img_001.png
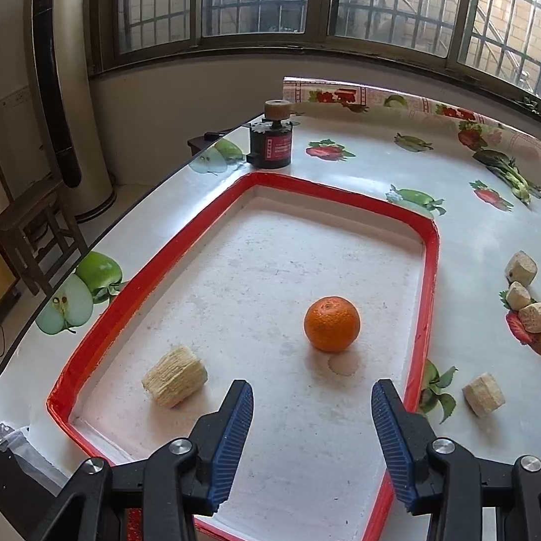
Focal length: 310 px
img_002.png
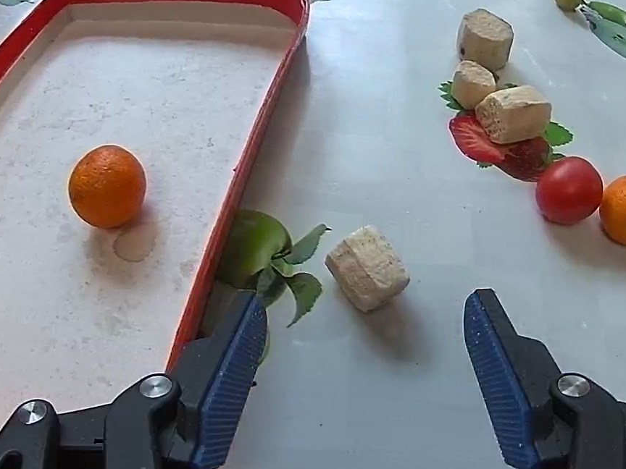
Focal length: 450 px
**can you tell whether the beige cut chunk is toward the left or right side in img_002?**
right

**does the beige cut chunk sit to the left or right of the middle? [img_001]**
left

